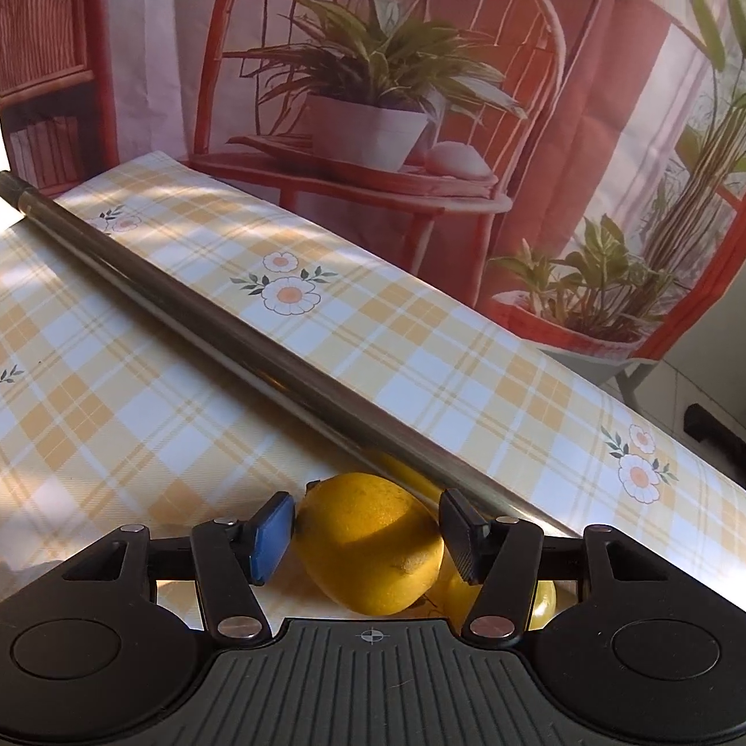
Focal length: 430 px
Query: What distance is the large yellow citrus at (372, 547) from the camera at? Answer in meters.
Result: Roughly 0.133 m
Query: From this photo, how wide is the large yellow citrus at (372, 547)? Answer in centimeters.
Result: Roughly 5.4 cm
